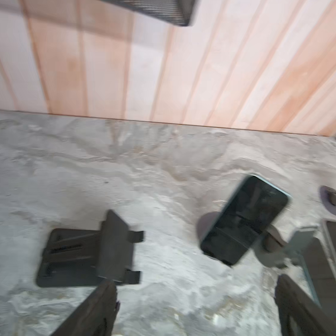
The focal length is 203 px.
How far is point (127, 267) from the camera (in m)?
0.277
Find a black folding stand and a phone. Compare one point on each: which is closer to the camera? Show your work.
Black folding stand: at (86, 258), depth ≈ 23.7 cm
Phone: at (244, 218), depth ≈ 29.0 cm
Depths: 23.7 < 29.0
Answer: black folding stand
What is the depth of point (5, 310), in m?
0.239
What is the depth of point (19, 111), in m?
0.386
